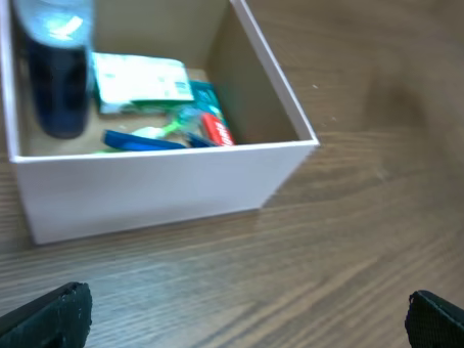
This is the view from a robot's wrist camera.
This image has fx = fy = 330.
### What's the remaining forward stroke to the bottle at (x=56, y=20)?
About 15.4 cm

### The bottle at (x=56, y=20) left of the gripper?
Yes

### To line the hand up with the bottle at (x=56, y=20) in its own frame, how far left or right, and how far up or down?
Left 11.6 cm; up 7.4 cm

